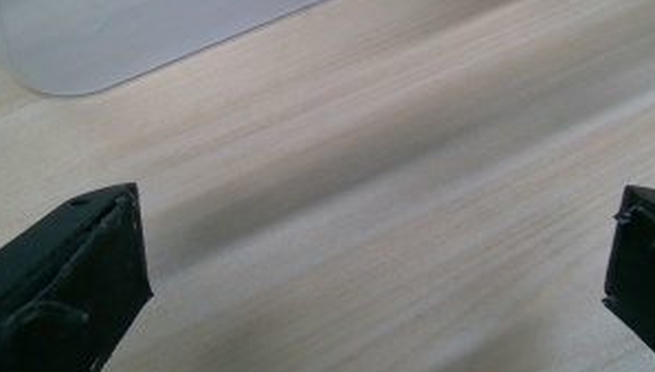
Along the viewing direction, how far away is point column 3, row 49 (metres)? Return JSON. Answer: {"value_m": 0.148}
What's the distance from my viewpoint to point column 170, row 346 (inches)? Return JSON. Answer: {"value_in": 4.6}
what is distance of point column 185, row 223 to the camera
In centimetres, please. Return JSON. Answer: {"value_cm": 12.6}
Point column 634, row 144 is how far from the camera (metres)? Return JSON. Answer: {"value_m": 0.125}
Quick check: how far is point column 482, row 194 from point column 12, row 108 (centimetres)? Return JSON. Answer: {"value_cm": 13.9}
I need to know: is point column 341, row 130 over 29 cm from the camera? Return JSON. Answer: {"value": false}
